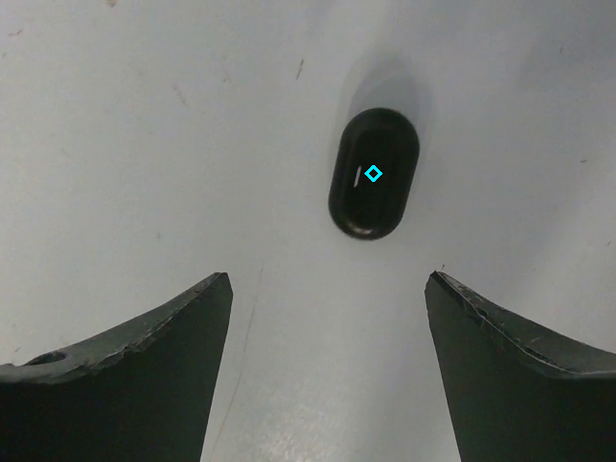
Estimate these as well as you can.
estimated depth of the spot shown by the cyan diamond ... 7.9 inches
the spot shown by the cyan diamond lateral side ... right
